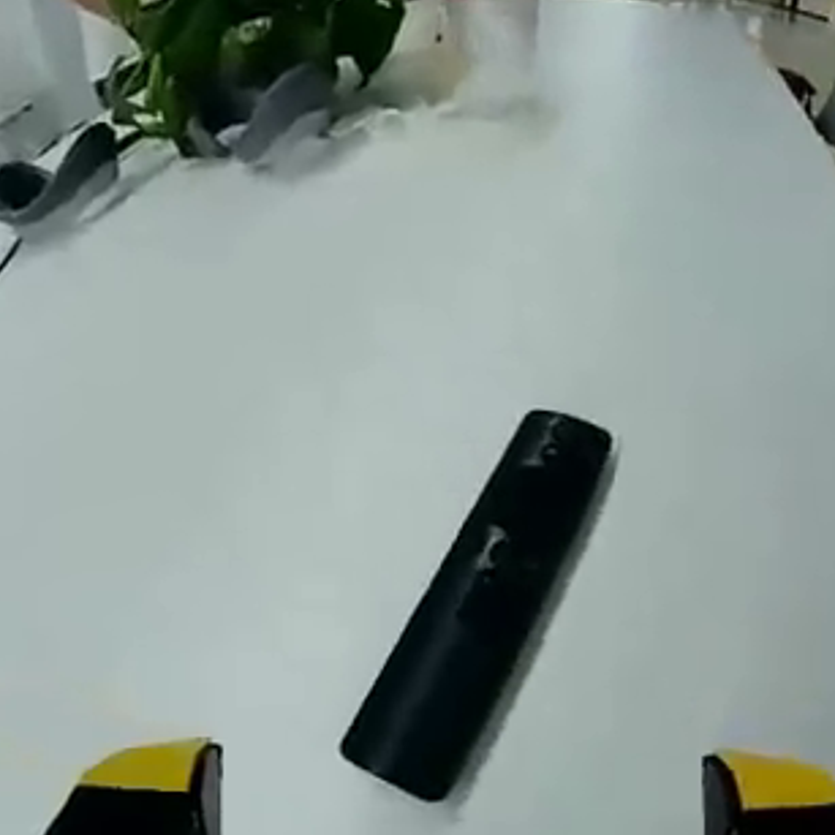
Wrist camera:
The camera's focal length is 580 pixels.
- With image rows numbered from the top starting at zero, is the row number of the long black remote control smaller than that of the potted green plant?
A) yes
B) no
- B)
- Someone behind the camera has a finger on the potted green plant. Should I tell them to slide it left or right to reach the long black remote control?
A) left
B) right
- B)
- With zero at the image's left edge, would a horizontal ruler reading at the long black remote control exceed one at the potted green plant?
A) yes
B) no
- A)
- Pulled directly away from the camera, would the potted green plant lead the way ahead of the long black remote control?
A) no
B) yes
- B)
